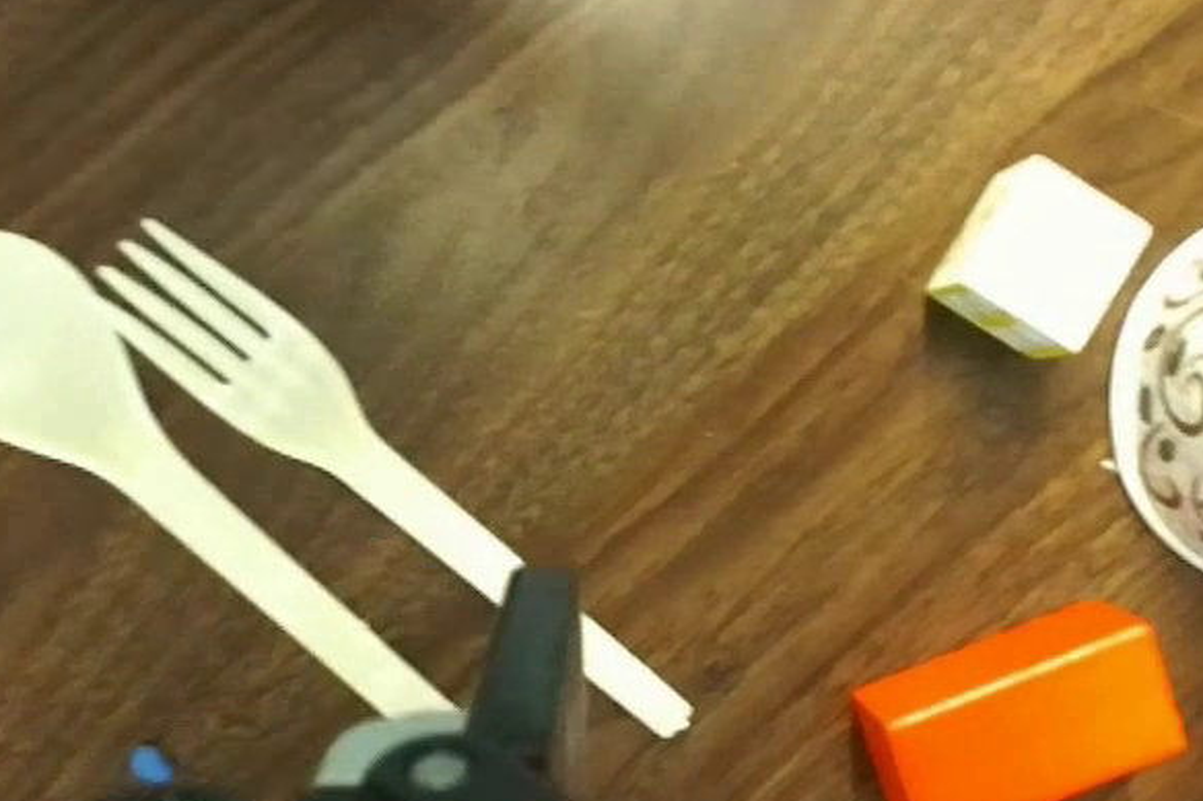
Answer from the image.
If you slide a sheet of paper down over the printed photo from its top edge, which of the pale cube near column 1043, row 256 or the flat-lying orange block near column 1018, row 725 gets hidden first?
=> The pale cube
If I flick the pale cube near column 1043, row 256 sideways toward whichever left-or-right border of the image is closest, does it go left or right?
=> Right
